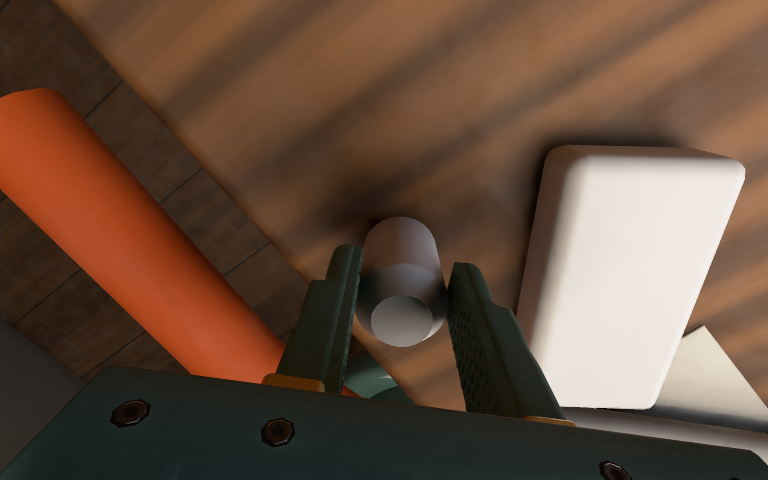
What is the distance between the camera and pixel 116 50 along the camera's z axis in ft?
0.55

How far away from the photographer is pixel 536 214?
0.18m

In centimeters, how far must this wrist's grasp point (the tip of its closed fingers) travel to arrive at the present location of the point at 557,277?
6.8

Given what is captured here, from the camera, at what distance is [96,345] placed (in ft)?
3.75

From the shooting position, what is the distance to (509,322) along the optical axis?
0.373 ft

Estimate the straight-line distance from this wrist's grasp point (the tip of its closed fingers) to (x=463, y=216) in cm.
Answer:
5.7

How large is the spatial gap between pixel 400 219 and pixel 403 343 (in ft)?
0.20

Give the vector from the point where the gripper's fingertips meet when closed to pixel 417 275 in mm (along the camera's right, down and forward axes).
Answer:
(4, -2, -15)

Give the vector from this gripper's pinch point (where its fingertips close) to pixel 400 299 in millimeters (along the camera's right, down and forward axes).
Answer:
(-2, 6, -19)

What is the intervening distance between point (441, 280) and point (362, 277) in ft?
0.10

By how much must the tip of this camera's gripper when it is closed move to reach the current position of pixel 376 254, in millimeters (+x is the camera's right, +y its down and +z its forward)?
(-11, -8, 1)

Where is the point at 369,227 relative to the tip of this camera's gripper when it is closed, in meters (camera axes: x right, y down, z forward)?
(-0.015, -0.021, 0.044)

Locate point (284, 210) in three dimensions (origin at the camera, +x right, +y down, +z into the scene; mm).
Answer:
(-50, -15, 193)

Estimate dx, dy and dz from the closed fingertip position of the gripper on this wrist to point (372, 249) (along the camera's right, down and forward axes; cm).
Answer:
(-1.3, -1.0, 0.9)

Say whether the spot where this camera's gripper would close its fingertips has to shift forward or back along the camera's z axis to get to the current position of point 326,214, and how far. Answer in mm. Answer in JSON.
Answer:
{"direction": "forward", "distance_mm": 42}

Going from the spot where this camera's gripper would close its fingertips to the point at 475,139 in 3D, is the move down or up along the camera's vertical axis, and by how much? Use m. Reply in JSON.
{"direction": "up", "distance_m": 0.061}

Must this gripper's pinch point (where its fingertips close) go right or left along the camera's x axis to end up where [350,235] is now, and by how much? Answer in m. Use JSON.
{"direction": "left", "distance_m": 0.025}

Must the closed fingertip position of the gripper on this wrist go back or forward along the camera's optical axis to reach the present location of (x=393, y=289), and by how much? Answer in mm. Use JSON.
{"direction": "back", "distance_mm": 18}

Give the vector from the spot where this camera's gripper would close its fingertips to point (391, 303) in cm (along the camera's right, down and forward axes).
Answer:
(-0.5, 0.8, -1.8)

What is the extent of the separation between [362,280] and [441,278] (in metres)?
0.03
